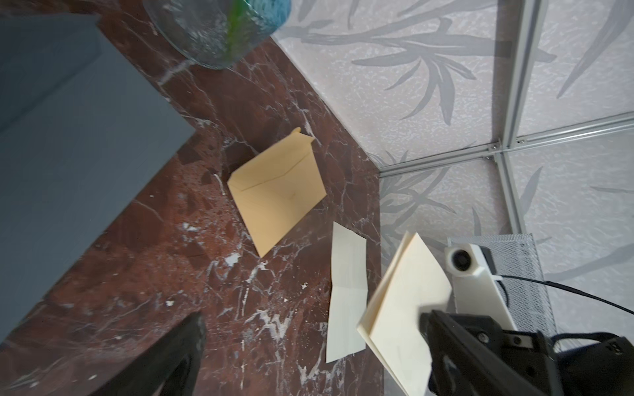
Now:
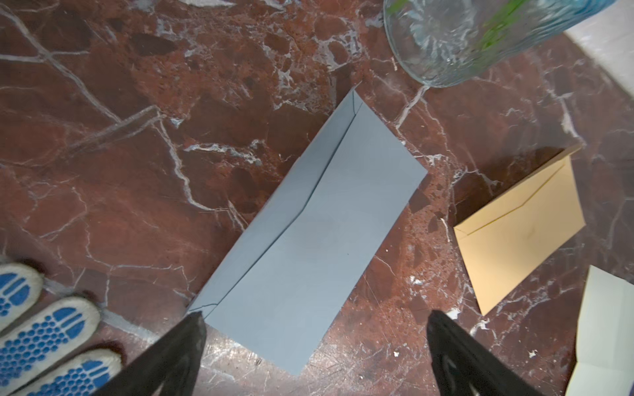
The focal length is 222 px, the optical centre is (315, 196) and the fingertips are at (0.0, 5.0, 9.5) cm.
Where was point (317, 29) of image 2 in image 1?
out of view
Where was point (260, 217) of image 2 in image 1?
out of view
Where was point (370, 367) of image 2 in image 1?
[133, 322]
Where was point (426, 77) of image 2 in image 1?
[188, 52]
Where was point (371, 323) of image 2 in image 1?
[133, 273]
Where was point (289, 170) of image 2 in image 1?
out of view
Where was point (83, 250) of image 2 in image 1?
out of view
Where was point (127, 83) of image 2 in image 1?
out of view
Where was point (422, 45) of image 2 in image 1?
[181, 24]
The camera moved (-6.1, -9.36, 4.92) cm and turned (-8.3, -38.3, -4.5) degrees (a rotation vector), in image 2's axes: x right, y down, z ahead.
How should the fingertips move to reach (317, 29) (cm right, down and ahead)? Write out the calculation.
In image 1: out of view, so can't triangulate
Depth by eye ≈ 19.3 cm
Right of the camera ≈ 0.1 cm
Down from the camera ≈ -13.7 cm
From the fingertips = (right, down, depth) - fingertips = (0.1, -13.7, 19.3) - (0.0, 5.0, 9.5) = (0.1, -18.7, 9.8) cm
Between the fingers? no
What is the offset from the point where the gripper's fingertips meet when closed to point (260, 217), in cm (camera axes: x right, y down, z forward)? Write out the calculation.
In image 1: out of view, so can't triangulate
Depth by eye ≈ 18.0 cm
Right of the camera ≈ -4.5 cm
Down from the camera ≈ 1.5 cm
From the fingertips = (right, down, depth) - fingertips = (-4.5, 1.5, 18.0) - (0.0, 5.0, 9.5) = (-4.5, -3.5, 8.5) cm
Between the fingers? no
